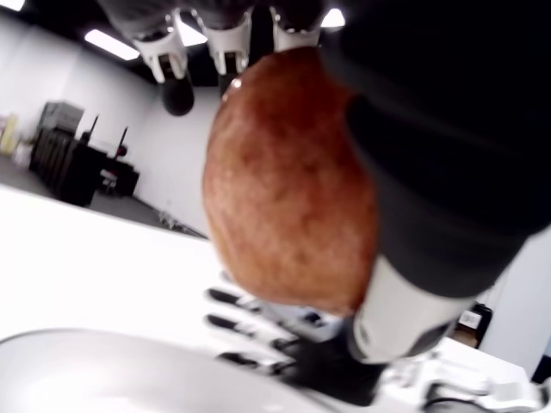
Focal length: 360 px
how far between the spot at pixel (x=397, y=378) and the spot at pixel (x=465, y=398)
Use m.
~0.046 m
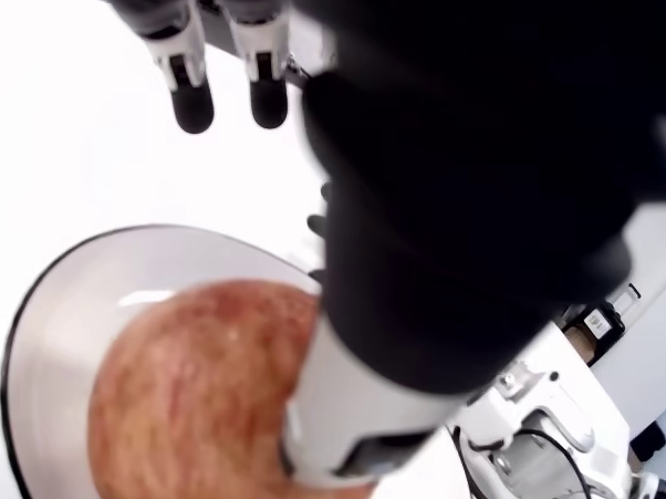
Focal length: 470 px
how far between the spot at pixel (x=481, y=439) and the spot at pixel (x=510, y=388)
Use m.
~0.031 m
